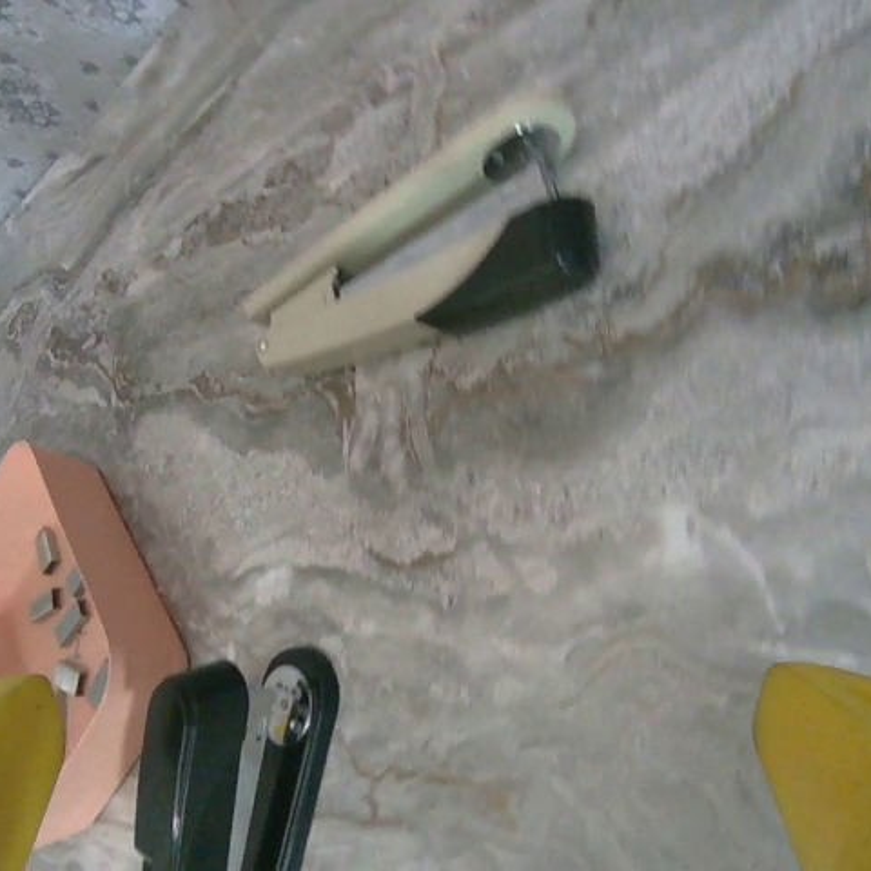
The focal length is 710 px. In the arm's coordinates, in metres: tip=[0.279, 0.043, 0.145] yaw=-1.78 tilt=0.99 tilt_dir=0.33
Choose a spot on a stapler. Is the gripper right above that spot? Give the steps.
Stapler: at (534, 258)
Where the gripper would land: (709, 696)
Error right in the image: about -0.023 m
Error up in the image: about 0.130 m
Image right, in the arm's axes = (cos(yaw), sin(yaw)) = (cos(-1.78), sin(-1.78)) = (-0.208, -0.978)
Image up, in the arm's axes = (-sin(yaw), cos(yaw)) = (0.978, -0.208)
Move = error right * image right + error up * image up = -0.023 * (-0.208, -0.978) + 0.130 * (0.978, -0.208) = (0.132, -0.005) m
Target = tip + move = (0.279, 0.043) + (0.132, -0.005) = (0.411, 0.038) m
Length of the move = sqrt(0.132^2 + (-0.005)^2) = 0.132 m
Lined up (within 0.02 m)? 0.132 >= 0.02, so no
